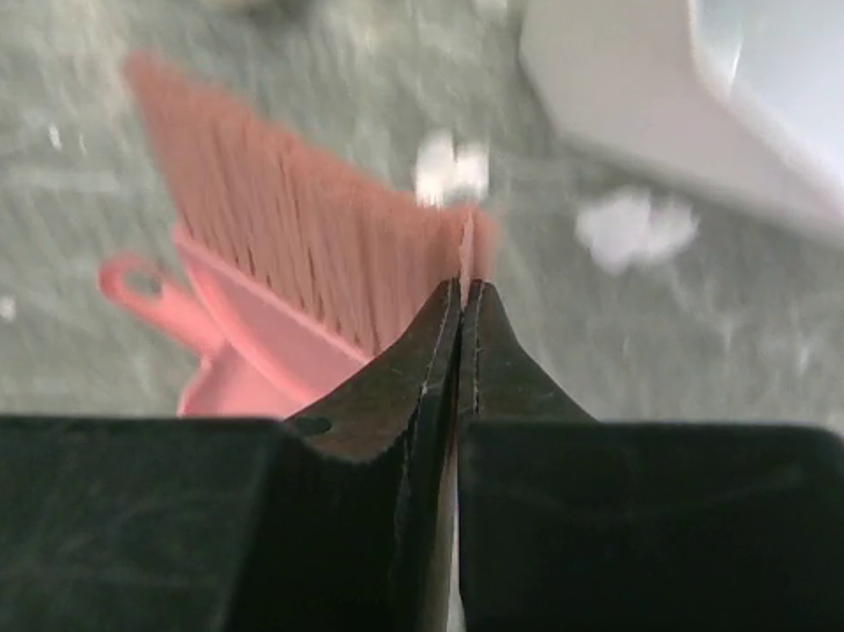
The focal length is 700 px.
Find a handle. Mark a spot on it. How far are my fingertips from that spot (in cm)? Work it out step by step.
Where the fingertips would meet: pixel (466, 301), depth ≈ 14.9 cm
Handle: pixel (170, 308), depth ≈ 39.7 cm
Forward = object depth - fingertip depth = 39.7 - 14.9 = 24.8 cm
Right of the fingertips ≈ -17.9 cm
Down from the fingertips ≈ 3.5 cm
Total distance = sqrt(forward^2 + right^2 + down^2) = sqrt(24.8^2 + (-17.9)^2 + 3.5^2) = 30.8 cm
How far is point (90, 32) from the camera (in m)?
0.409
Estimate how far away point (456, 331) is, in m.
0.117
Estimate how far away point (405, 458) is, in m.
0.066
